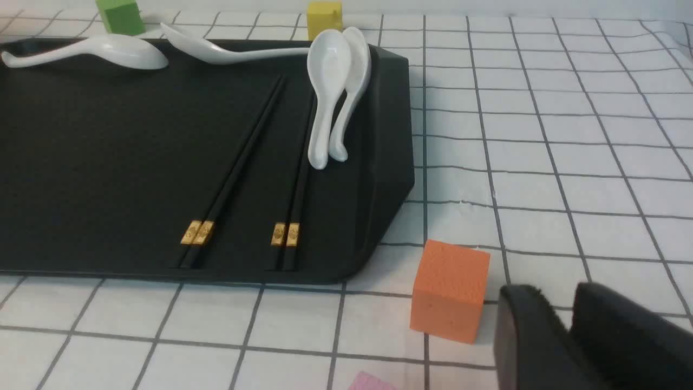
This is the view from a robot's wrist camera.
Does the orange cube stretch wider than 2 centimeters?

Yes

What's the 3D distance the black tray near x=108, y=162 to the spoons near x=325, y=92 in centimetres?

18.1

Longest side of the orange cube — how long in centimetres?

4.9

